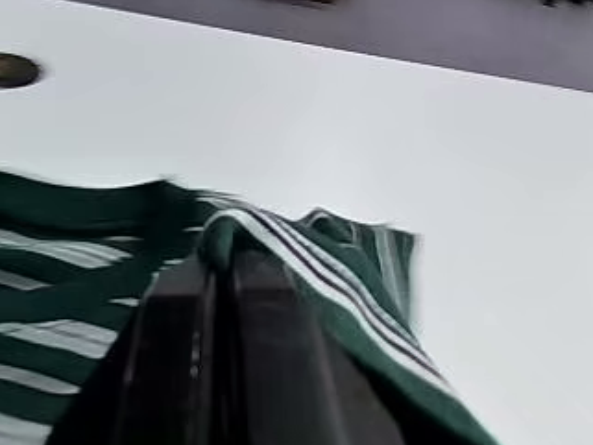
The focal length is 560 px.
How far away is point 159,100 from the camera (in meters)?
0.335

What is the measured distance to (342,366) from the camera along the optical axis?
0.224ft

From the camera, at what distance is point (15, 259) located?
203 millimetres

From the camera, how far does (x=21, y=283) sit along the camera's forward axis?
0.632 ft

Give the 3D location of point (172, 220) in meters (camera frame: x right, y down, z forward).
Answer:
(-0.052, -0.001, 0.231)

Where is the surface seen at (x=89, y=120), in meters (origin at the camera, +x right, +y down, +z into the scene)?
(-0.117, -0.058, 0.306)

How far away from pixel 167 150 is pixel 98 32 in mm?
149

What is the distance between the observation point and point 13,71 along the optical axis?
329 millimetres

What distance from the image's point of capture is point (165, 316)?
73mm

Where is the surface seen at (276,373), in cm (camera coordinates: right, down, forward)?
(-0.2, 1.7, 6.4)

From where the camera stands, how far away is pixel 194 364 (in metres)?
0.066

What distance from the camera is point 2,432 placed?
14.8cm

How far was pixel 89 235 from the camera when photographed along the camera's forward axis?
0.223 metres
